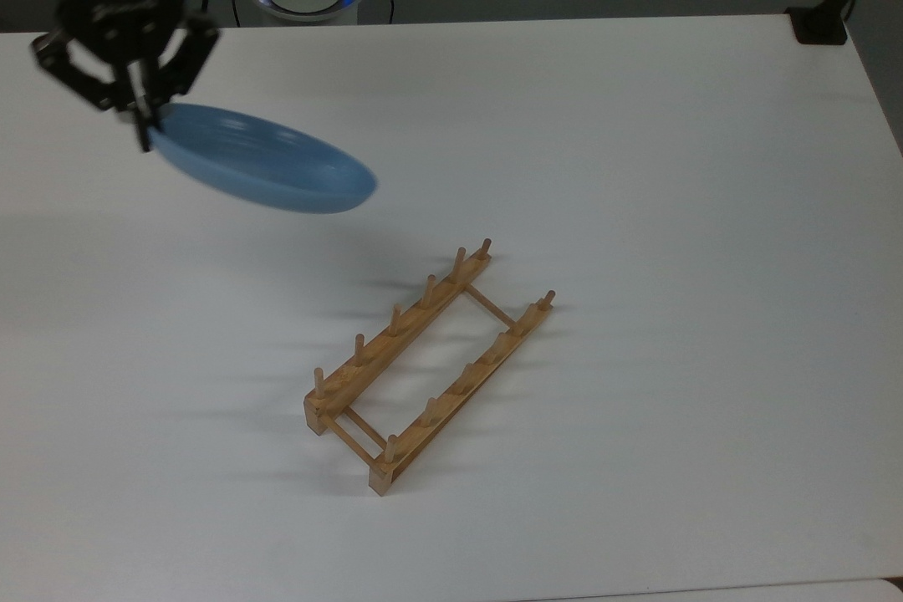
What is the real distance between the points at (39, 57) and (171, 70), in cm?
9.5
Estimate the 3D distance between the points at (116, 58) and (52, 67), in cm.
4.2
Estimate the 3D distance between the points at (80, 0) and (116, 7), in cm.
2.8
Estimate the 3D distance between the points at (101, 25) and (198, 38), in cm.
6.6
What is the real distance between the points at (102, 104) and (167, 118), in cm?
5.1
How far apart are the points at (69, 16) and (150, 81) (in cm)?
6.9
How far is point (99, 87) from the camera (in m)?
0.529
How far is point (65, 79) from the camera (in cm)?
50.2
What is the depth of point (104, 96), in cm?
52.3
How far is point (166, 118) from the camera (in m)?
0.561
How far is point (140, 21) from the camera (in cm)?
49.9
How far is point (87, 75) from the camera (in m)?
0.527
